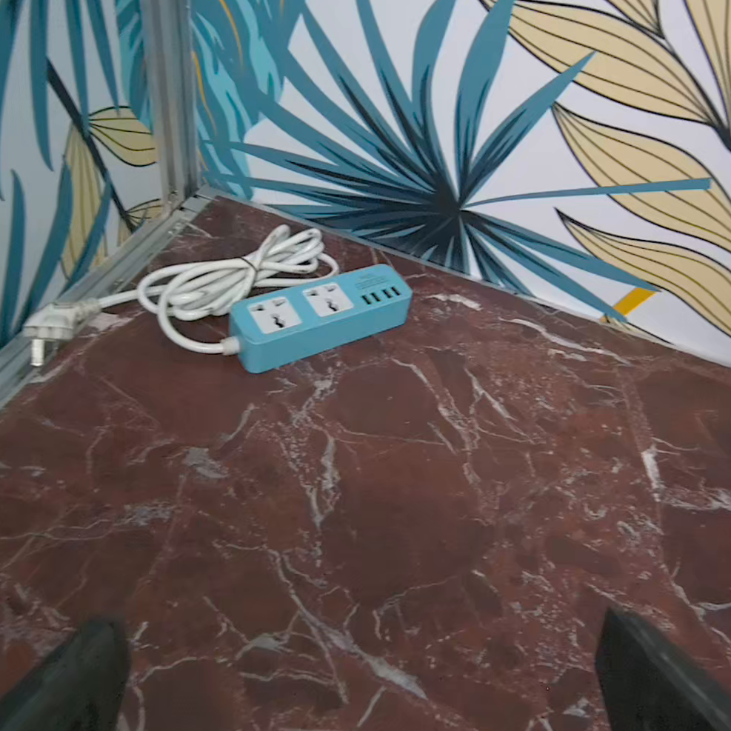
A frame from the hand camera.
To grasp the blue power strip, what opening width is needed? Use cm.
5.5
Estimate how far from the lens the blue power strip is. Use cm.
39.3
